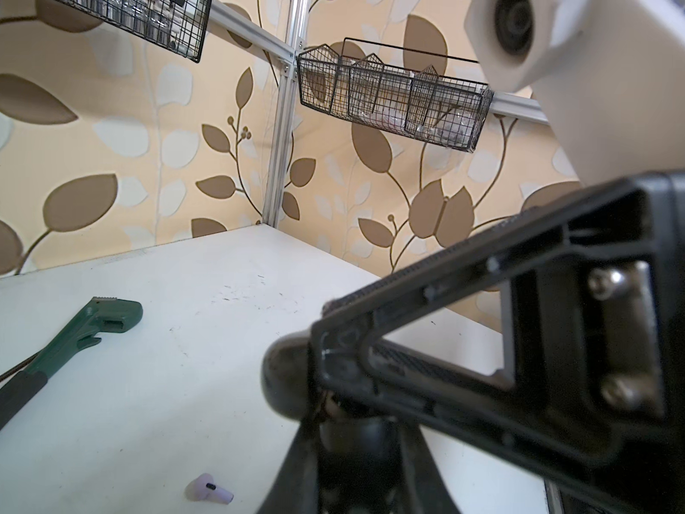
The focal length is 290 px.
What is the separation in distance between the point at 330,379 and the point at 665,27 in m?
0.110

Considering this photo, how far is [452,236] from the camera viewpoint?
662mm

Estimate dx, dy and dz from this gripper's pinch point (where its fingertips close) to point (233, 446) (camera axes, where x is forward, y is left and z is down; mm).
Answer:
(187, 107, 119)

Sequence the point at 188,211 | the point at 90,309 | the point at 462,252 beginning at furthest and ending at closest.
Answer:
the point at 188,211 → the point at 90,309 → the point at 462,252

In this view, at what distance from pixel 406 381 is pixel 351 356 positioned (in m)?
0.015

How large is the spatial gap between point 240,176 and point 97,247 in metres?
0.329

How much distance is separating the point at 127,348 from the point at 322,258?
42.1cm

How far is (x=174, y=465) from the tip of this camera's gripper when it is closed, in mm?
251

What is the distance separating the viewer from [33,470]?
238 mm

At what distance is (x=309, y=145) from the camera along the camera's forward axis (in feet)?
2.593

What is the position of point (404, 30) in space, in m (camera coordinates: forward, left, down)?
(0.615, -0.138, -0.462)

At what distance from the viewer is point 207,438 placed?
283 mm

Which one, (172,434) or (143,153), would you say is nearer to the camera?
(172,434)

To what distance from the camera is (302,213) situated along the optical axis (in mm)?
850

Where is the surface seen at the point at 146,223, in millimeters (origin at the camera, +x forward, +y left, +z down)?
(586, 381, -61)

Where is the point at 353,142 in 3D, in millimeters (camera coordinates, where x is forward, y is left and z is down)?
(728, -31, -272)

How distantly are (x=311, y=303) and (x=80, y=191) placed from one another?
40.1cm

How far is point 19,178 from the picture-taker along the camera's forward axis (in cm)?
42.0

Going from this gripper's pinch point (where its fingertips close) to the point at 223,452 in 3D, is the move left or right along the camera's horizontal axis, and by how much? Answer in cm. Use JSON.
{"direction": "left", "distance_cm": 11.5}

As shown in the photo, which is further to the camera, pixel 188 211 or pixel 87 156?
pixel 188 211

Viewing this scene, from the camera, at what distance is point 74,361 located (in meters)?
0.327

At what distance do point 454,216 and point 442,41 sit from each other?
1.125ft

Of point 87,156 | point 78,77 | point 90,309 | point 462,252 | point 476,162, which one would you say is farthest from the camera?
point 476,162

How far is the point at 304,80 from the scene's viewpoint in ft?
2.391

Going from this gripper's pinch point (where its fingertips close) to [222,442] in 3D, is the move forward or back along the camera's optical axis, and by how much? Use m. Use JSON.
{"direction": "forward", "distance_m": 0.189}

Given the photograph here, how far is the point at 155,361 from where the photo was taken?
348 millimetres

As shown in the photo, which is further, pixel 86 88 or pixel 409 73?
pixel 409 73
